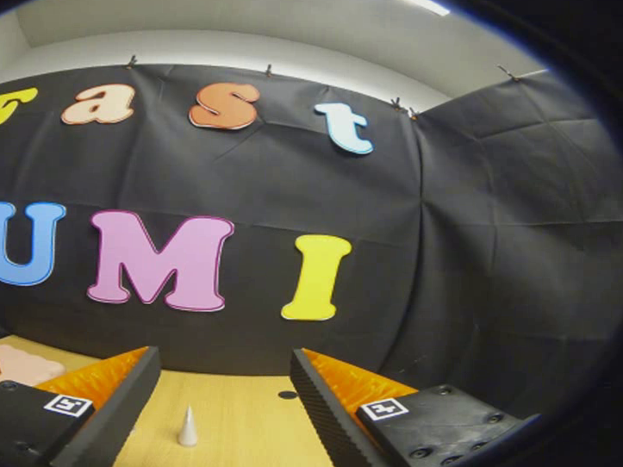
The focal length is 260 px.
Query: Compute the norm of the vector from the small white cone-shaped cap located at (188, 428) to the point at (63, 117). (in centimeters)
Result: 103.1 centimeters
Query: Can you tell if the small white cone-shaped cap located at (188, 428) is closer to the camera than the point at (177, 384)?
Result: yes
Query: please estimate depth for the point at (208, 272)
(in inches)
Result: 23.7 inches
